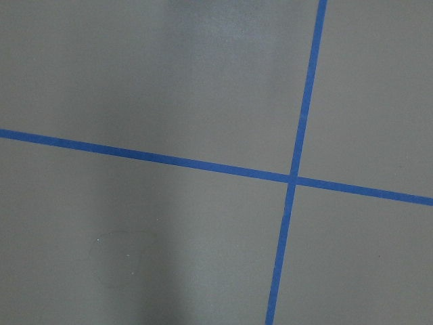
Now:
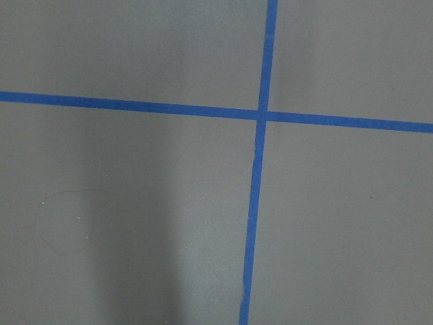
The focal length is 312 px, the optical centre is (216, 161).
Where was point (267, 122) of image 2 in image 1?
[296, 186]
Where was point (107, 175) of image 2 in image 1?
[157, 220]
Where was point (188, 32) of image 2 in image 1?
[238, 107]
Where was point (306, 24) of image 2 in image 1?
[333, 109]
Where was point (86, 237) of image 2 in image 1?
[132, 273]
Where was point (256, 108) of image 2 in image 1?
[288, 173]
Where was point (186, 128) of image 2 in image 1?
[228, 185]
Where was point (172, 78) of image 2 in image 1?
[221, 143]
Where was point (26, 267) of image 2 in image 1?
[74, 296]
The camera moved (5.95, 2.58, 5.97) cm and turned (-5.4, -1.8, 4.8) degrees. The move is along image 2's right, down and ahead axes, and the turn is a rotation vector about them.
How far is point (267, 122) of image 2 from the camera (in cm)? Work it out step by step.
Same point in image 1: (296, 186)
Lens distortion: small
Corrected for the turn = (296, 186) rotated by (5.4, 1.8, -4.8) degrees = (307, 149)
Shift in x = 307 - 267 = 40 px
Pixels from centre = 307 - 216 = 91 px
Depth = (focal length * move right - pixels from centre * move ahead) / shift = (312 * 5.95 - 91 * 5.97) / 40 = (1856.4 - 543.27) / 40 = 1313.13 / 40 = 32.8 cm
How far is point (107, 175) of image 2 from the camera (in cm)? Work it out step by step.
Same point in image 1: (157, 220)
Lens distortion: small
Corrected for the turn = (157, 220) rotated by (5.4, 1.8, -4.8) degrees = (172, 194)
Shift in x = 172 - 107 = 65 px
Pixels from centre = 172 - 216 = -44 px
Depth = (focal length * move right - pixels from centre * move ahead) / shift = (312 * 5.95 - (-44) * 5.97) / 65 = (1856.4 - (-262.68)) / 65 = 2119.08 / 65 = 32.6 cm
